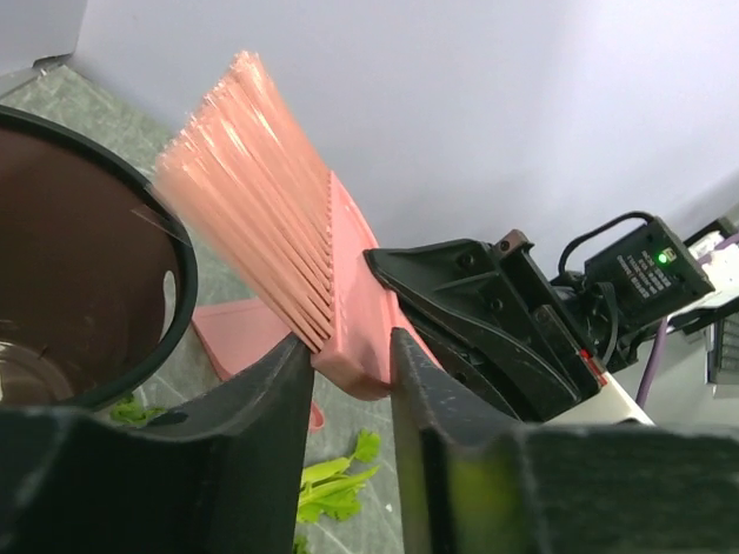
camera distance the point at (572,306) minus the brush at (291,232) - 15.2 centimetres.
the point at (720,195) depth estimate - 76.3 centimetres.
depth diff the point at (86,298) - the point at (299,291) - 21.6 centimetres.
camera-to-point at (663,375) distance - 114.0 centimetres.
